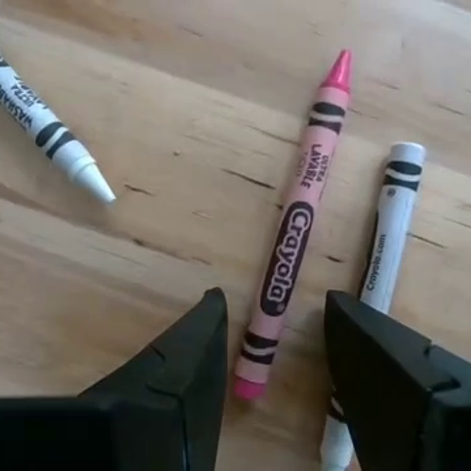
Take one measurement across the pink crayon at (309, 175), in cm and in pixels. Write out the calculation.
Actual size ≈ 9.6 cm
Endpoints: (244, 398), (346, 49)
Apparent size = √((346 - 244)² + (398 - 49)²) = 364 px
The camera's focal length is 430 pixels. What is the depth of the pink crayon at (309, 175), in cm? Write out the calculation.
Depth = focal length × actual size / apparent size = 430 × 9.6 / 364 = 11.3 cm
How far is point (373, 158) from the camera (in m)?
0.116
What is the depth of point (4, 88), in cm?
10.8
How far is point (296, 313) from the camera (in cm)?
11.4
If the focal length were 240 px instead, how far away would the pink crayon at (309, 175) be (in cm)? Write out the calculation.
Depth = focal length × actual size / apparent size = 240 × 9.6 / 364 = 6.3 cm
